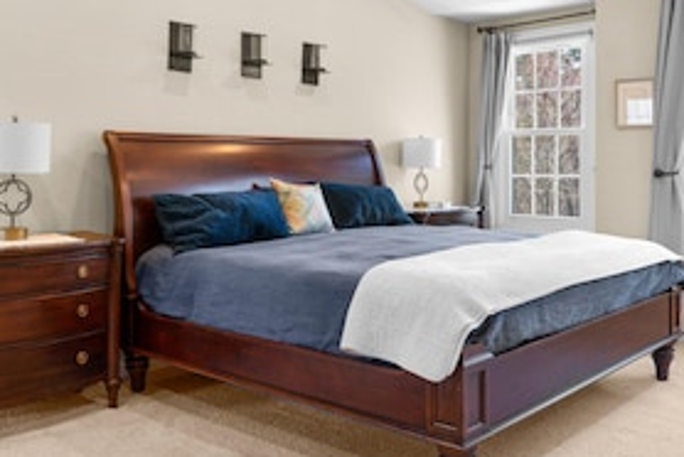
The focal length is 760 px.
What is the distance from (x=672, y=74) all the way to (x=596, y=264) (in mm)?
2164

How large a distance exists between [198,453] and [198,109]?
7.26ft

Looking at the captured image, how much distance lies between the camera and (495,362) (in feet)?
9.32

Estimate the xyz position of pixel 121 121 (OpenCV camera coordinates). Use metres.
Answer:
(-1.26, -0.63, 4.43)

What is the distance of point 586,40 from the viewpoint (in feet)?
19.5

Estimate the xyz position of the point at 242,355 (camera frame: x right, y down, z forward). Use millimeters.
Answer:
(-438, 555, 3523)

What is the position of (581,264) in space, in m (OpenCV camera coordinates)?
(1.08, 0.15, 3.36)

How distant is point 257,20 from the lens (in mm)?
5024

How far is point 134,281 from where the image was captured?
4126 millimetres

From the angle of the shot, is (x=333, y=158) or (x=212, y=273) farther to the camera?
(x=333, y=158)

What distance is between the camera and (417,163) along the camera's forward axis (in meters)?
5.95

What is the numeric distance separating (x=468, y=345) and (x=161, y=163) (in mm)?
2386

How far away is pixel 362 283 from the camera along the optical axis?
2.98m

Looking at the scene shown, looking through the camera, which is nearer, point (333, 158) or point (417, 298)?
point (417, 298)

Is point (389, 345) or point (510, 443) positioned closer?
point (389, 345)

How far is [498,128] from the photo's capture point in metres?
6.46

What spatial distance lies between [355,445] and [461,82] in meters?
4.10

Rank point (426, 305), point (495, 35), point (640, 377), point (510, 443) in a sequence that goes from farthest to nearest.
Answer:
1. point (495, 35)
2. point (640, 377)
3. point (510, 443)
4. point (426, 305)

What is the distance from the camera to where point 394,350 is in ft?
9.29

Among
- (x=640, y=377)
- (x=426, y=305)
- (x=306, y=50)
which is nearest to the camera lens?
(x=426, y=305)

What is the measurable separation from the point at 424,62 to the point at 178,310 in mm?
3411

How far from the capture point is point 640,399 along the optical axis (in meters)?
3.98

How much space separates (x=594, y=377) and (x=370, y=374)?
3.81 feet
